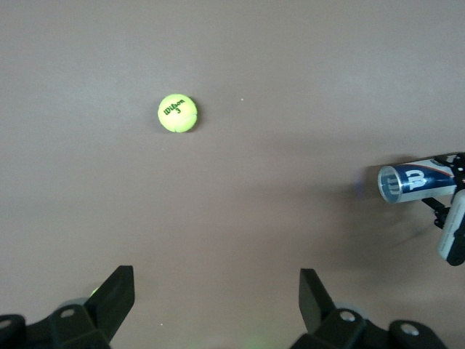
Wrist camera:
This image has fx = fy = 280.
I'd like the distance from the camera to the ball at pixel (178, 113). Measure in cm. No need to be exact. That's 49 cm.
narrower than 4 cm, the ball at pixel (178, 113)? nope
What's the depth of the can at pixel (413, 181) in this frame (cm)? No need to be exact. The depth is 50 cm.
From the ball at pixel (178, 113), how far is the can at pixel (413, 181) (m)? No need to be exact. Straight line: 0.43 m.
